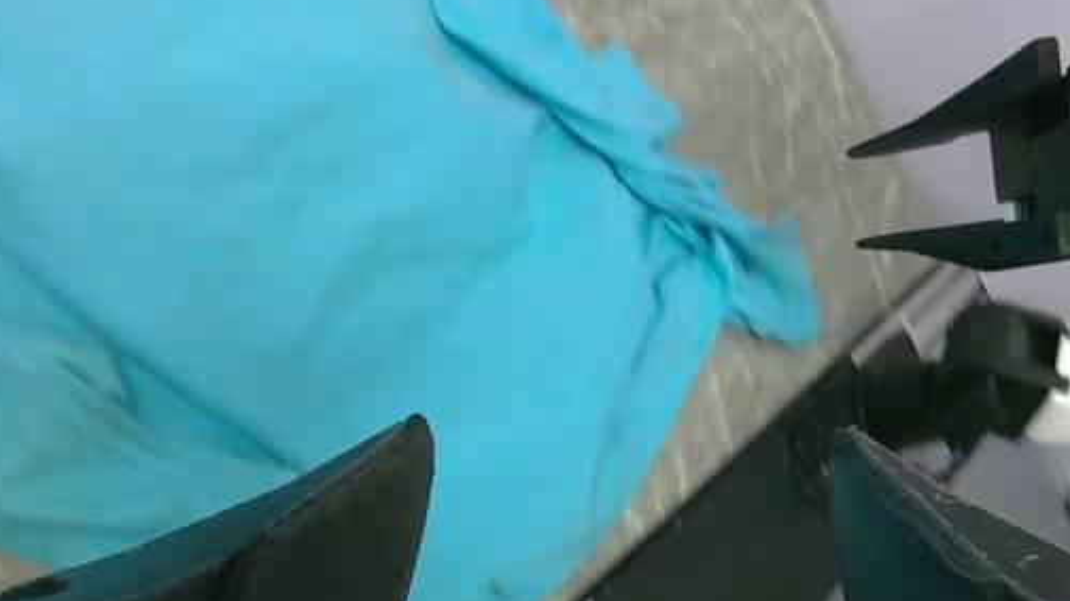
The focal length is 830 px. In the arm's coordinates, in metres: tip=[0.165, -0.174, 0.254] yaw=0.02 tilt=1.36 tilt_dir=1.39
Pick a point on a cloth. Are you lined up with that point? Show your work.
Cloth: pixel (321, 190)
Where the gripper would land if it went straight down: (221, 569)
Offset right in the picture ≈ 0.008 m
Offset up in the picture ≈ 0.174 m
Picture right, in the arm's axes = (cos(yaw), sin(yaw)) = (cos(0.02), sin(0.02)) = (1.000, 0.020)
Picture up, in the arm's axes = (-sin(yaw), cos(yaw)) = (-0.020, 1.000)
Move = offset right × picture right + offset up × picture up = 0.008 × (1.000, 0.020) + 0.174 × (-0.020, 1.000) = (0.005, 0.174) m
New position = tip + move = (0.165, -0.174) + (0.005, 0.174) = (0.170, 0.000) m
Length of the move = √(0.005² + 0.174²) = 0.174 m
Lined up (within 0.02 m)? 0.174 ≥ 0.02, so no
